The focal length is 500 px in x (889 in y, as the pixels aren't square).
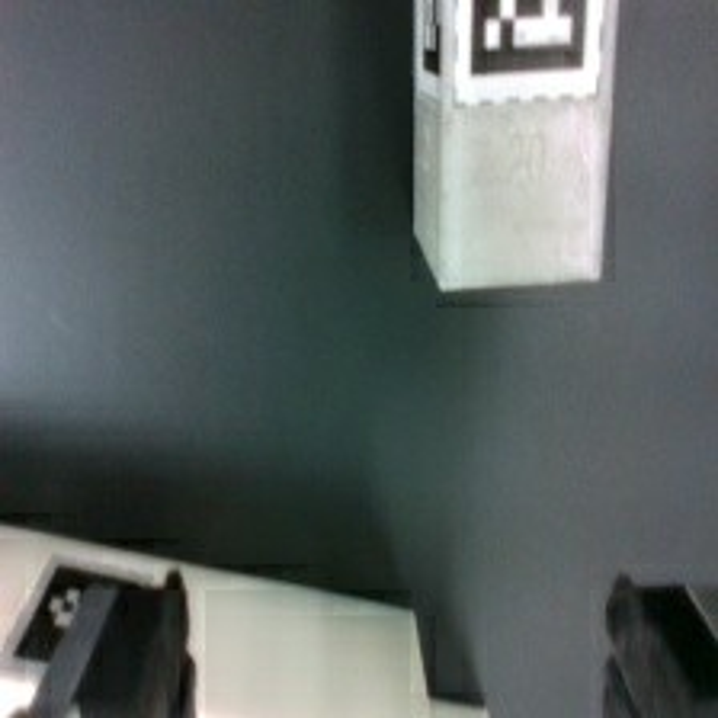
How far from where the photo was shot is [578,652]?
14.9cm

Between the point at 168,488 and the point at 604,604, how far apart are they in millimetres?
123

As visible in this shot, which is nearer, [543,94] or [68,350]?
[543,94]

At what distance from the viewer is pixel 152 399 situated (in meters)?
0.126

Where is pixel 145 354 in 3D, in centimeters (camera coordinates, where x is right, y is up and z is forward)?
(-5.3, 0.0, 12.4)

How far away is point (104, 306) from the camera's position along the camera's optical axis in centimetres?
12.1

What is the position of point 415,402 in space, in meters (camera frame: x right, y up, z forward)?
(0.013, -0.007, 0.131)

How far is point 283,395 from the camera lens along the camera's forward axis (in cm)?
12.8

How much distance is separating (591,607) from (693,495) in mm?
33

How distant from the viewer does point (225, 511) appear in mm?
132

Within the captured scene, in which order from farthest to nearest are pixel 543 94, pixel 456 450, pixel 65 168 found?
pixel 456 450 > pixel 65 168 > pixel 543 94

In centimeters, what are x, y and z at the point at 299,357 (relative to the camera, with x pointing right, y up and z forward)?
(-1.6, -0.1, 12.7)

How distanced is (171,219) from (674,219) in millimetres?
123

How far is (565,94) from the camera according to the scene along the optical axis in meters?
0.090

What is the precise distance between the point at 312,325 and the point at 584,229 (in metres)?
0.063

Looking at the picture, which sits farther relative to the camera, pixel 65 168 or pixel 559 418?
pixel 559 418

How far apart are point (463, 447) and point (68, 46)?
0.107m

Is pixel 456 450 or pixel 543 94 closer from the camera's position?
pixel 543 94

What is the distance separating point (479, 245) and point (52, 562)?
0.362 ft

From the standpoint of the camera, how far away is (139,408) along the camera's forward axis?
0.126 metres

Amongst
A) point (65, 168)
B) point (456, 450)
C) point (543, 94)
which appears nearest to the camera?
point (543, 94)

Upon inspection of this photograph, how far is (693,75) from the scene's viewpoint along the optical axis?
0.121 meters

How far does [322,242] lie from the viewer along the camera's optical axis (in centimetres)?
12.2
